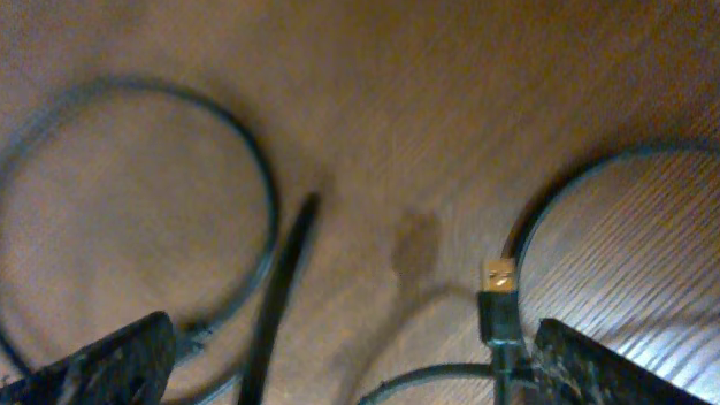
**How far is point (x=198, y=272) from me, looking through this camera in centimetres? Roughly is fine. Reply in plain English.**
The distance between the lens and point (x=198, y=272) is 19 centimeters.

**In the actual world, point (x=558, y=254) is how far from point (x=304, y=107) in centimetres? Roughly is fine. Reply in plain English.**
From point (x=558, y=254) to point (x=304, y=107) it is 14 centimeters.

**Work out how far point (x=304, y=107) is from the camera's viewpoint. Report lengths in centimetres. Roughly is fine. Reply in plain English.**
The range from the camera to point (x=304, y=107) is 19 centimeters.

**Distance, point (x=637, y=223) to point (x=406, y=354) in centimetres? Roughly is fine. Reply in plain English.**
The direct distance between point (x=637, y=223) and point (x=406, y=354) works out to 13 centimeters.

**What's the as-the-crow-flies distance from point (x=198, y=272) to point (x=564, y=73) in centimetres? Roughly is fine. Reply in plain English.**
The distance from point (x=198, y=272) to point (x=564, y=73) is 21 centimeters.

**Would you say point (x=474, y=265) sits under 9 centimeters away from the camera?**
no

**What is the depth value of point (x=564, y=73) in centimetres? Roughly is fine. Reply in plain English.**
Point (x=564, y=73) is at a depth of 18 centimeters.

